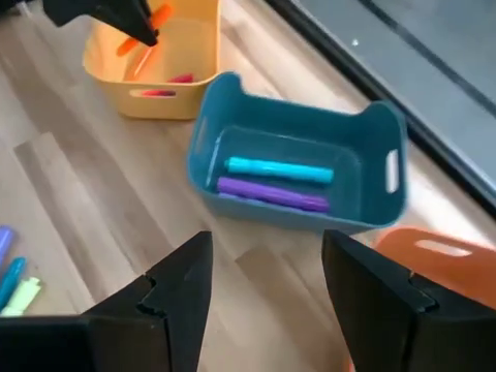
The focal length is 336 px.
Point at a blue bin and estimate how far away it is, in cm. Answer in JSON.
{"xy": [301, 129], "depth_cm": 39.9}
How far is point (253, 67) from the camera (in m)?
0.457
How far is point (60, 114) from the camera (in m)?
0.401
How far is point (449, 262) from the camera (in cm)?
31.6
